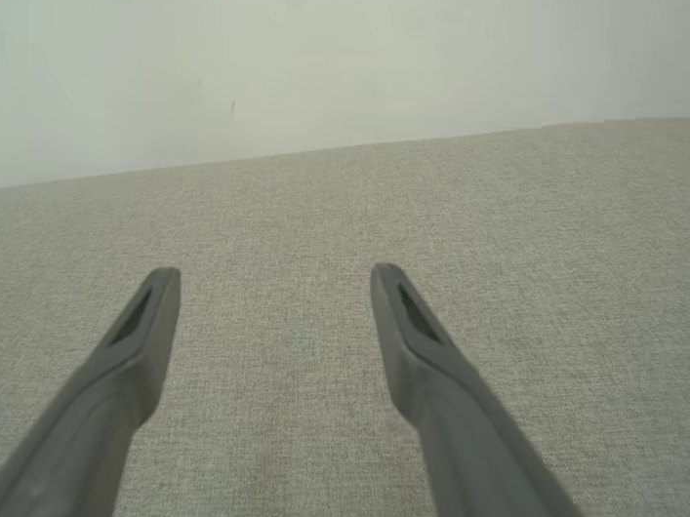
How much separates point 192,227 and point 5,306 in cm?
12.8

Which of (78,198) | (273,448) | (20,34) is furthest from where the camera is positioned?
(20,34)

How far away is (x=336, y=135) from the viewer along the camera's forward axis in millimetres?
638

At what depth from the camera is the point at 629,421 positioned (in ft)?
0.632

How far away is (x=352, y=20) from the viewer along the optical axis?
566mm

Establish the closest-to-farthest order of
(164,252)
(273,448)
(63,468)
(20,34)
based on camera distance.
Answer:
(63,468)
(273,448)
(164,252)
(20,34)

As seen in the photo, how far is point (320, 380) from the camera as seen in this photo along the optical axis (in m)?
0.215

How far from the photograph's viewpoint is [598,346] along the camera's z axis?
22.2 cm

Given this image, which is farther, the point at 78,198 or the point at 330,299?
the point at 78,198

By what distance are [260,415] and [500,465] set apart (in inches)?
6.07

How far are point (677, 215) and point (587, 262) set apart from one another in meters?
0.084

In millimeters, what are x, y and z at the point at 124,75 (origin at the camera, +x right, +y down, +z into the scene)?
(-282, -236, 584)

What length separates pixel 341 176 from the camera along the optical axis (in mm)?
386

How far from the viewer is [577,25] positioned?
582mm

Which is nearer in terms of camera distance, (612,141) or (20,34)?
(612,141)

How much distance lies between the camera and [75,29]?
0.553 m

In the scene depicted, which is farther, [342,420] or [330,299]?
[330,299]

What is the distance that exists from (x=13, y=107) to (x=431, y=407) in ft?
2.408

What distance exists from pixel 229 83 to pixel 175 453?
515mm

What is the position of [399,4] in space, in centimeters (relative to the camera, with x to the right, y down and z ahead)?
(6.2, -29.4, 56.1)

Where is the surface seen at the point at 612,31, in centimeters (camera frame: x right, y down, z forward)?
(31.1, -26.6, 58.6)

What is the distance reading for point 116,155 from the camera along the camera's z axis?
641mm

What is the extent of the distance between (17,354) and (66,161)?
500 mm
